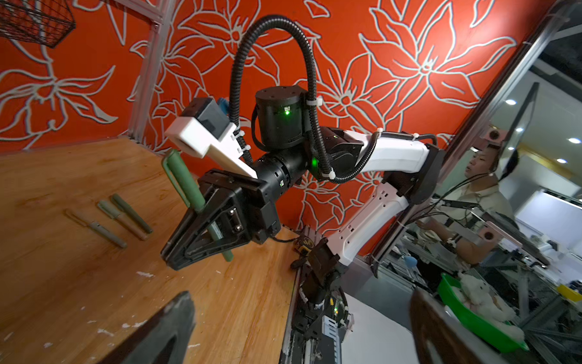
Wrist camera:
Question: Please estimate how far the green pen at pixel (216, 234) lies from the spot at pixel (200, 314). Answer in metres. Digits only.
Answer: 0.268

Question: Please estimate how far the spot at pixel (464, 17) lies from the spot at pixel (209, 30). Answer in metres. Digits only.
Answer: 0.748

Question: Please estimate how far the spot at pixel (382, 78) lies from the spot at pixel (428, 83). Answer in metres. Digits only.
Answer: 0.134

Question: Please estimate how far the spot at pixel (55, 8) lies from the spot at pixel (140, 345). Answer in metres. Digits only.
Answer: 0.700

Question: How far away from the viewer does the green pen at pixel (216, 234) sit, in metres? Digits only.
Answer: 0.225

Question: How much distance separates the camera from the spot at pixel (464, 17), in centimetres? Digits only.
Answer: 57.5

